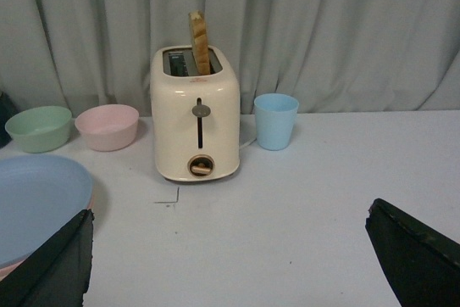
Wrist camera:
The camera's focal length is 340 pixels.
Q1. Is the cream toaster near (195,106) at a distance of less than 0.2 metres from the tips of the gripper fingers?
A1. no

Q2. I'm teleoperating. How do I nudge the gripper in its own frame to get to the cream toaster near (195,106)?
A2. left: 0.002 metres, down: 0.118 metres and forward: 0.325 metres

